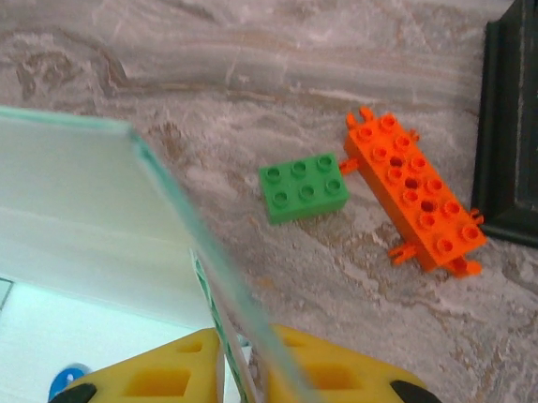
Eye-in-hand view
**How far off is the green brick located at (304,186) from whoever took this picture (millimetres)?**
215 millimetres

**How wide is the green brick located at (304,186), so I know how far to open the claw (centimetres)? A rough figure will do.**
5 centimetres

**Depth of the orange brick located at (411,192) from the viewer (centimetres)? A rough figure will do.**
21 centimetres

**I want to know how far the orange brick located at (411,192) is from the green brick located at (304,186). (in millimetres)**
62 millimetres

